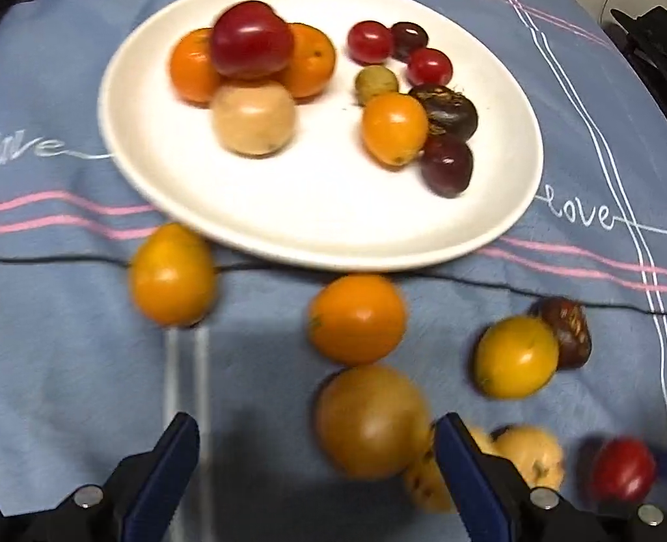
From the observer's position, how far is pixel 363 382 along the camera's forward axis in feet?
0.47

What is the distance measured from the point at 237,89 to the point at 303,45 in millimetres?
47

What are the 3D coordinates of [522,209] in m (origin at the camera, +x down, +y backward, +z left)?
(-0.032, -0.181, -0.093)

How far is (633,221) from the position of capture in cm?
24.7

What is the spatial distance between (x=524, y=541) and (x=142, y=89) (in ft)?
0.83

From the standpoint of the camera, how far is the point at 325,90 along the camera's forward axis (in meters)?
0.23

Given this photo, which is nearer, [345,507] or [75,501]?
[75,501]

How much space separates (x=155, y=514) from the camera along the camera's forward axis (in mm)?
69

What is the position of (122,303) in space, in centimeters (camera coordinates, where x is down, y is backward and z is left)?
(1.3, -16.0, 9.3)

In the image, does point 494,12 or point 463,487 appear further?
point 494,12

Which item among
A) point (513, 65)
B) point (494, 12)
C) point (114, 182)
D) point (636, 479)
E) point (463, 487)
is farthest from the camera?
point (494, 12)

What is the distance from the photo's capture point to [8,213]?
164mm

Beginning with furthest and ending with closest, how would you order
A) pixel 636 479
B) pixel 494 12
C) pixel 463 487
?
pixel 494 12
pixel 636 479
pixel 463 487

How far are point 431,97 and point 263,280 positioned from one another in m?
0.14

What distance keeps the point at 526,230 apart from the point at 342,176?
11.4 centimetres

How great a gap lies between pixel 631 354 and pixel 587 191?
0.12 metres

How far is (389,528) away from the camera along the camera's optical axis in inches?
5.65

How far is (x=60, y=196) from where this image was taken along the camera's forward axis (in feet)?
0.55

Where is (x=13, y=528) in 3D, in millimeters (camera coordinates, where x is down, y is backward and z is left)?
(54, -52, 69)

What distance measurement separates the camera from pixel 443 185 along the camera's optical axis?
199 mm

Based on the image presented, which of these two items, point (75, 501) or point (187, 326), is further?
point (187, 326)

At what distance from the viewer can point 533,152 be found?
20.7 cm

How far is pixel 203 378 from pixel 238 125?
0.12 metres
